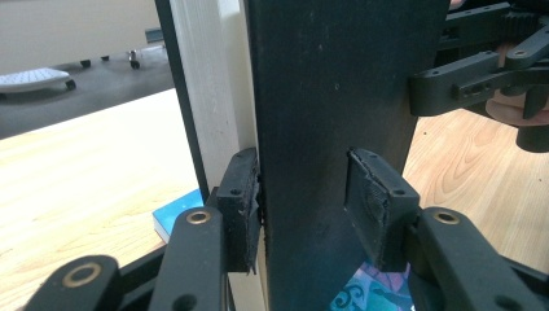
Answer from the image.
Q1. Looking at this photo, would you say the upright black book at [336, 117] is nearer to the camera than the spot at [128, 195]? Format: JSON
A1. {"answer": true}

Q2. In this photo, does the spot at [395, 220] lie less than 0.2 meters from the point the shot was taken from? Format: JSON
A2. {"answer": true}

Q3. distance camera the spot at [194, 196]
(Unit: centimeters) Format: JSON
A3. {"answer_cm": 28}

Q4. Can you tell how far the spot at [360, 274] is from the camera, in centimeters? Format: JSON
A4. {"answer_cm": 23}

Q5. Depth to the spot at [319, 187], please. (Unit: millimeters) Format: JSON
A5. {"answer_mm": 114}

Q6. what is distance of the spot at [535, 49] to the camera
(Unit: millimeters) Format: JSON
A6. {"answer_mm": 142}

